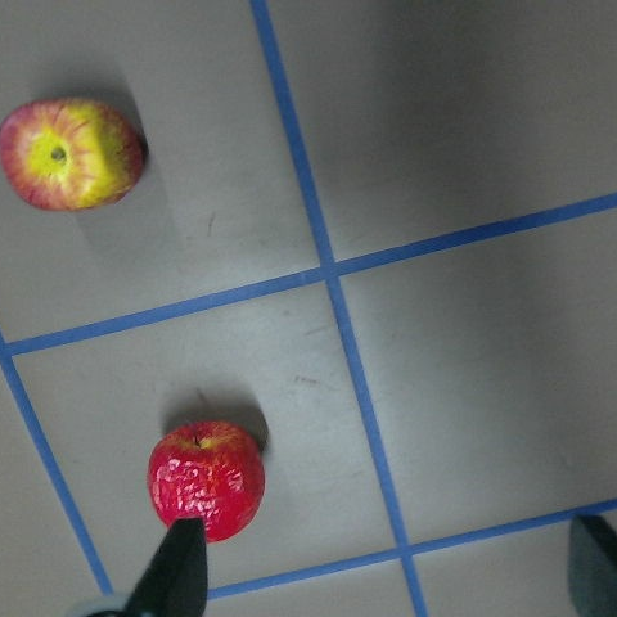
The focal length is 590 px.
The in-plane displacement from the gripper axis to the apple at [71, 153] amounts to 16.1cm to the left and 12.5cm up.
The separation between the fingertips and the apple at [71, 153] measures 26.9cm.
